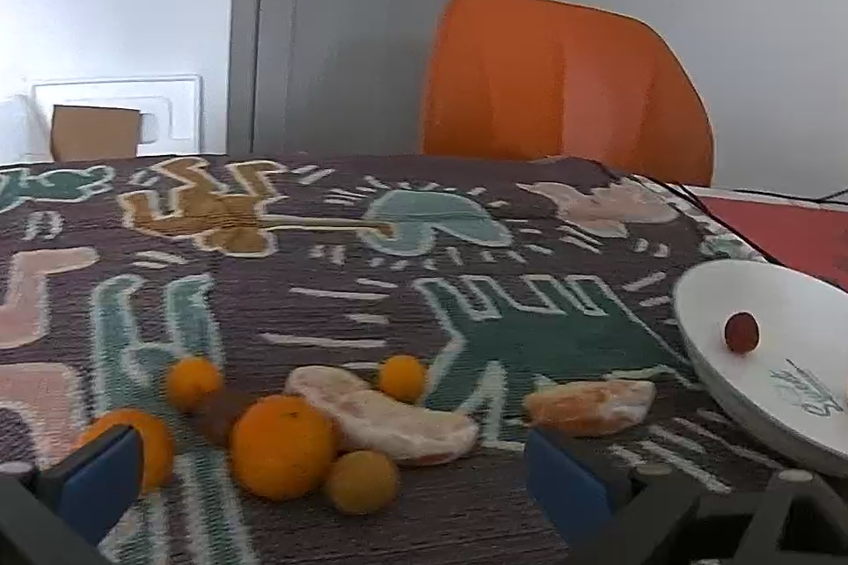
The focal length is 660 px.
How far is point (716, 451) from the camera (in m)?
0.28
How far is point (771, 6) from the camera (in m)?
0.94
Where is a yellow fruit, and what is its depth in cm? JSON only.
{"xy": [191, 378], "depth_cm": 27.9}
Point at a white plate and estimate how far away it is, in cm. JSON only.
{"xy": [786, 390], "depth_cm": 32.3}
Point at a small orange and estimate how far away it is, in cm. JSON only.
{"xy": [283, 442], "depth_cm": 24.0}
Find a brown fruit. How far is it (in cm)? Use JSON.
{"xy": [742, 334], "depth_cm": 34.0}
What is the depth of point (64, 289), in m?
0.36
